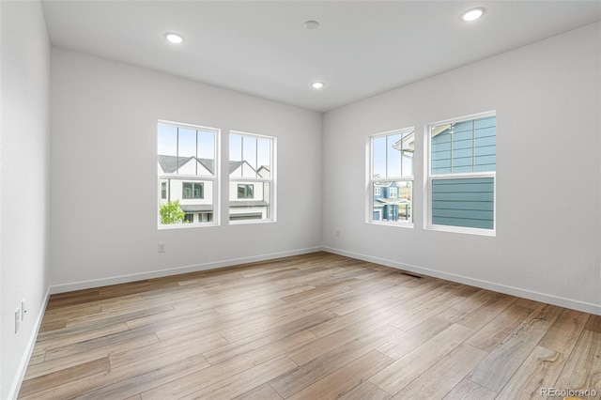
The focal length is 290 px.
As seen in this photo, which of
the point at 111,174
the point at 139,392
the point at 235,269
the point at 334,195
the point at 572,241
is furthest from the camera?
the point at 334,195

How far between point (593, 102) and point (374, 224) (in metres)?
2.85

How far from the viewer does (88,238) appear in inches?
132

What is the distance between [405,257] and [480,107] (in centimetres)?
219

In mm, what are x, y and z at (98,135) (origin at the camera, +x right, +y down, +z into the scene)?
(-2372, -754, 3395)

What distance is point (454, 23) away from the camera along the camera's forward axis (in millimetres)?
2717

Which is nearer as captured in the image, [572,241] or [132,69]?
[572,241]

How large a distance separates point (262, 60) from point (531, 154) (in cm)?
316

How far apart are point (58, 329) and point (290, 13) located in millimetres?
3325

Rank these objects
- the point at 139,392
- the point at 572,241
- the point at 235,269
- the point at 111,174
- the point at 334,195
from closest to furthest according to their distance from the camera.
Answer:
the point at 139,392 < the point at 572,241 < the point at 111,174 < the point at 235,269 < the point at 334,195

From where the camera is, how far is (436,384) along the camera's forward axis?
171cm

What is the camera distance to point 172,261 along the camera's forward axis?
12.9 ft

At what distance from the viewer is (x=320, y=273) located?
407cm

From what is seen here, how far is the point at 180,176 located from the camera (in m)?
4.03

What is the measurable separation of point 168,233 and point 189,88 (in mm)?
2019

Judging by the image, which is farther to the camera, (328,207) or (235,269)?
(328,207)

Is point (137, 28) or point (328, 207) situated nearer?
point (137, 28)

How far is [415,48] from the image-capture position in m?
3.15

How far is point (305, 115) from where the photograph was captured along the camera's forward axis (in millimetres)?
5379

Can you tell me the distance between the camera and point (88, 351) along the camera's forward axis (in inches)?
80.8

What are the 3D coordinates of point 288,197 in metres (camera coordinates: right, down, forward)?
(-0.21, -0.04, 5.16)

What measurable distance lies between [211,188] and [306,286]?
206 cm

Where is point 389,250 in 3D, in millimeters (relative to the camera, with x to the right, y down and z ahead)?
(1371, 776, 4473)
